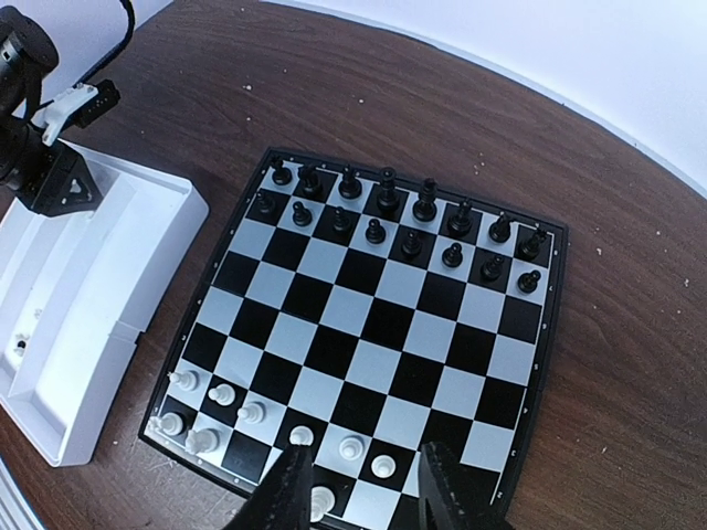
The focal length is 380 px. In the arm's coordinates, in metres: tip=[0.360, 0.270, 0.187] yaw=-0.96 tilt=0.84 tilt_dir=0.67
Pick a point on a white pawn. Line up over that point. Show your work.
White pawn: at (222, 394)
Going straight down, the gripper lands at: (380, 439)
Error right in the picture ≈ -0.109 m
Error up in the picture ≈ 0.027 m
Picture right, in the arm's axes = (cos(yaw), sin(yaw)) = (cos(-0.96), sin(-0.96)) = (0.574, -0.819)
Picture up, in the arm's axes = (-sin(yaw), cos(yaw)) = (0.819, 0.574)
Move = error right · picture right + error up · picture up = -0.109 · (0.574, -0.819) + 0.027 · (0.819, 0.574) = (-0.040, 0.105) m
New position = tip + move = (0.360, 0.270) + (-0.040, 0.105) = (0.320, 0.375) m
Length of the move = √((-0.040)² + 0.105²) = 0.112 m
Lined up before the move (within 0.02 m)? 0.112 ≥ 0.02, so no
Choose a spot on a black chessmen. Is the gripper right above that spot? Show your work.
Black chessmen: at (423, 209)
Going straight down, the gripper lands at: (380, 439)
Error right in the picture ≈ 0.039 m
Error up in the picture ≈ 0.168 m
Picture right, in the arm's axes = (cos(yaw), sin(yaw)) = (cos(-0.96), sin(-0.96)) = (0.574, -0.819)
Picture up, in the arm's axes = (-sin(yaw), cos(yaw)) = (0.819, 0.574)
Move = error right · picture right + error up · picture up = 0.039 · (0.574, -0.819) + 0.168 · (0.819, 0.574) = (0.160, 0.064) m
New position = tip + move = (0.360, 0.270) + (0.160, 0.064) = (0.520, 0.334) m
Length of the move = √(0.160² + 0.064²) = 0.172 m
Lined up (within 0.02 m)? 0.172 ≥ 0.02, so no
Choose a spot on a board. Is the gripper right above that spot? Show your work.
Board: at (355, 337)
Going straight down, the gripper lands at: (380, 439)
Error right in the picture ≈ -0.016 m
Error up in the picture ≈ 0.073 m
Picture right, in the arm's axes = (cos(yaw), sin(yaw)) = (cos(-0.96), sin(-0.96)) = (0.574, -0.819)
Picture up, in the arm's axes = (-sin(yaw), cos(yaw)) = (0.819, 0.574)
Move = error right · picture right + error up · picture up = -0.016 · (0.574, -0.819) + 0.073 · (0.819, 0.574) = (0.051, 0.055) m
New position = tip + move = (0.360, 0.270) + (0.051, 0.055) = (0.411, 0.325) m
Length of the move = √(0.051² + 0.055²) = 0.075 m
Lined up (within 0.02 m)? 0.075 ≥ 0.02, so no
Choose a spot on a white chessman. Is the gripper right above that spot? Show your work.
White chessman: at (202, 441)
Going straight down, the gripper lands at: (380, 439)
Error right in the picture ≈ -0.122 m
Error up in the picture ≈ -0.007 m
Picture right, in the arm's axes = (cos(yaw), sin(yaw)) = (cos(-0.96), sin(-0.96)) = (0.574, -0.819)
Picture up, in the arm's axes = (-sin(yaw), cos(yaw)) = (0.819, 0.574)
Move = error right · picture right + error up · picture up = -0.122 · (0.574, -0.819) + (-0.007) · (0.819, 0.574) = (-0.076, 0.096) m
New position = tip + move = (0.360, 0.270) + (-0.076, 0.096) = (0.284, 0.366) m
Length of the move = √((-0.076)² + 0.096²) = 0.122 m
Lined up (within 0.02 m)? 0.122 ≥ 0.02, so no
